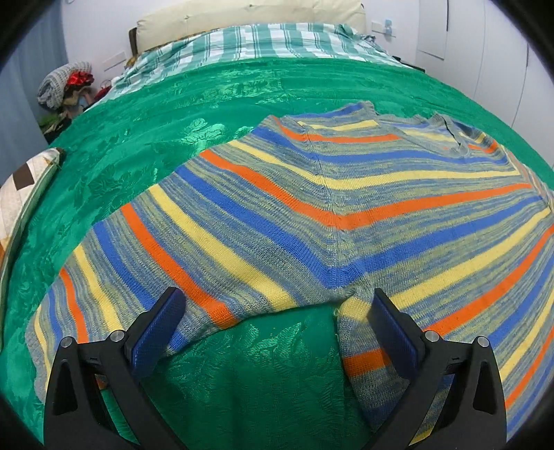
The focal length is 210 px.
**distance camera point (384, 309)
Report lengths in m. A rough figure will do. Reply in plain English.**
Along the camera's viewing axis, point (384, 309) is 0.08 m out.

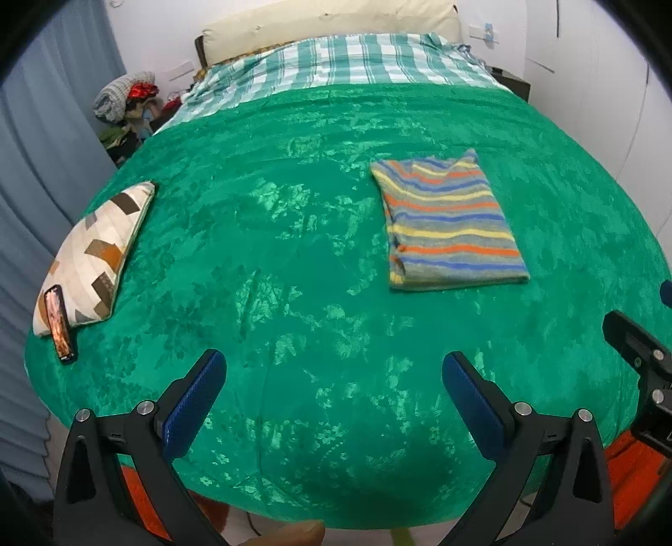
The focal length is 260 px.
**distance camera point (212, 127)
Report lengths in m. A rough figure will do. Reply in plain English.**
Along the camera's viewing axis, point (212, 127) is 0.76 m out.

